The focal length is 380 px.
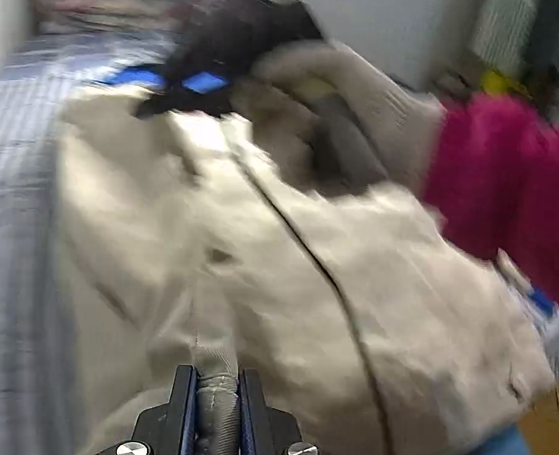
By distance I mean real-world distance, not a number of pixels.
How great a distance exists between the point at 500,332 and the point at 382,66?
2.358m

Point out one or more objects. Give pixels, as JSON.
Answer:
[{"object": "large beige jacket", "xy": [213, 237]}]

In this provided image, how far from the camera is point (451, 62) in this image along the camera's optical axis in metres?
2.477

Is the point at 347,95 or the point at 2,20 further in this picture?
the point at 2,20

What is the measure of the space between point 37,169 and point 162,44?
776 mm

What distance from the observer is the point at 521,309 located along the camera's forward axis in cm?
37.8

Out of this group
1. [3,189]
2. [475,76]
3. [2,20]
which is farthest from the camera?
[475,76]

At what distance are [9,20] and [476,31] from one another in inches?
92.38

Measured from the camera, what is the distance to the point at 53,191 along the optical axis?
33.6 cm

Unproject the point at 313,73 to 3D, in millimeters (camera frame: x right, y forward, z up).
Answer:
(24, 228, 97)

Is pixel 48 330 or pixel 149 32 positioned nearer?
pixel 48 330

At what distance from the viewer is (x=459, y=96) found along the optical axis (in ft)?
7.094

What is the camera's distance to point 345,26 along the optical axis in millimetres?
2036

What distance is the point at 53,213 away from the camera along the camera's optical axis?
12.25 inches

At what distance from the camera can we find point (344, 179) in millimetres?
207

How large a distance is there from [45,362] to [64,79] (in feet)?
1.899

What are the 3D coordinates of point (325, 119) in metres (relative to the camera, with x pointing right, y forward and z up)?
(0.028, 0.215, 0.063)

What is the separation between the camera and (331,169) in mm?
214
